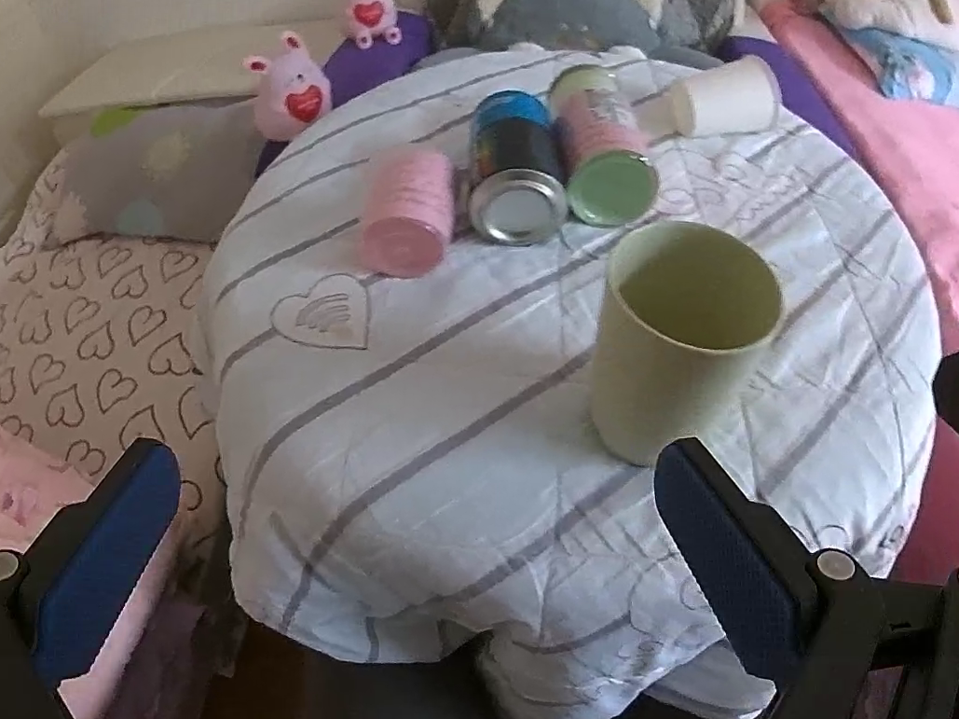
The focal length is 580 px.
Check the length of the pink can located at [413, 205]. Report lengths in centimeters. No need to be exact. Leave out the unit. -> 9
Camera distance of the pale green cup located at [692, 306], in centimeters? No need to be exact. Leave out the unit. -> 26
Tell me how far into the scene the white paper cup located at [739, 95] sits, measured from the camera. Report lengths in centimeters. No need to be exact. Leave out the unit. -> 42
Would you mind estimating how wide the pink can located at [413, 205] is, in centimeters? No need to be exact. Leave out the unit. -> 6
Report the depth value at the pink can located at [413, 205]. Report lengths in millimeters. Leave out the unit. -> 345
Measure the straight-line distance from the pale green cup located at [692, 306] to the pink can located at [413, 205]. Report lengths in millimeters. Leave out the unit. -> 172
